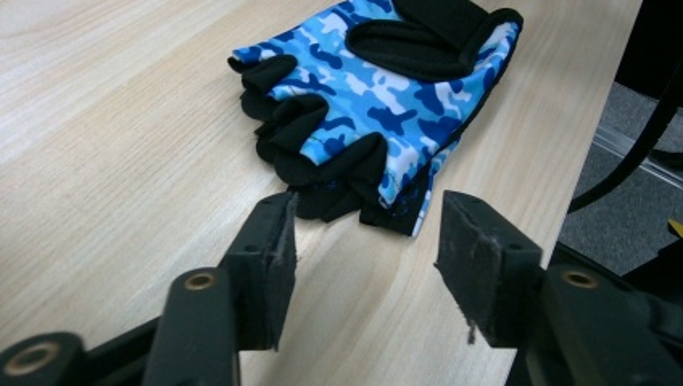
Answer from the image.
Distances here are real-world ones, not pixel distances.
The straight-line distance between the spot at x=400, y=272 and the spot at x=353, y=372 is 4 centimetres.
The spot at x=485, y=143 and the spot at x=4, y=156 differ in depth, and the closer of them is the spot at x=4, y=156.
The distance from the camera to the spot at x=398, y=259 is 13 centimetres.
